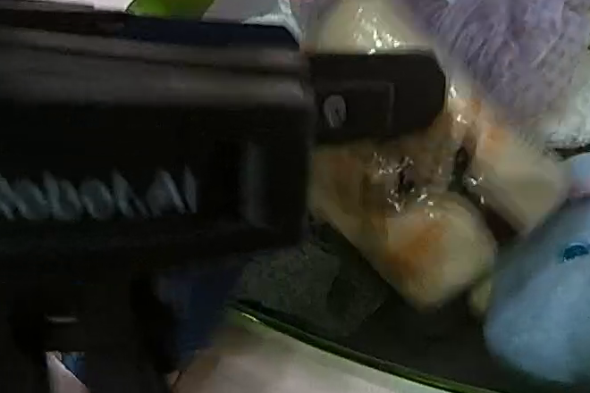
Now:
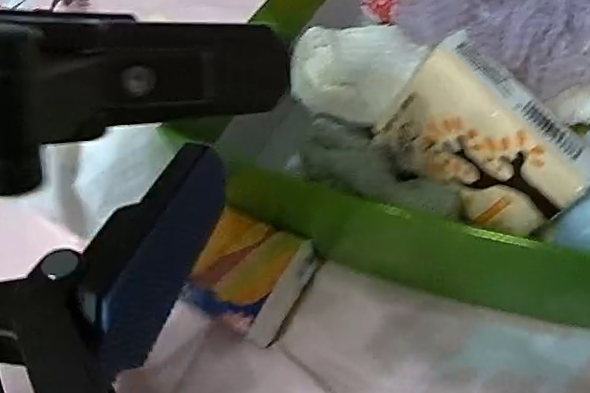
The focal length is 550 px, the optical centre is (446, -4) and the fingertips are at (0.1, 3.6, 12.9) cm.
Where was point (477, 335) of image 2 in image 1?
out of view
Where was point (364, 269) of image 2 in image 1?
[260, 325]
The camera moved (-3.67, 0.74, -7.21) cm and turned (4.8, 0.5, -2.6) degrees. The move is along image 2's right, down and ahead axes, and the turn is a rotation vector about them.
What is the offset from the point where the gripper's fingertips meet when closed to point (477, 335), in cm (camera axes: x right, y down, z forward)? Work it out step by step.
Match in image 1: out of view, so can't triangulate
Estimated depth ≈ 19.4 cm
Right of the camera ≈ 1.3 cm
Down from the camera ≈ 13.9 cm
Offset = (right, down, depth) - fingertips = (1.3, 13.9, 19.4) - (0.1, 3.6, 12.9) = (1.2, 10.3, 6.5) cm
Between the fingers? no
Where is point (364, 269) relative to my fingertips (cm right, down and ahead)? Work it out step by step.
Match in image 1: (260, 325)
Lens distortion: too large to triangulate
Estimated depth ≈ 21.5 cm
Right of the camera ≈ -3.5 cm
Down from the camera ≈ 11.8 cm
Offset = (right, down, depth) - fingertips = (-3.5, 11.8, 21.5) - (0.1, 3.6, 12.9) = (-3.6, 8.2, 8.6) cm
Between the fingers? no
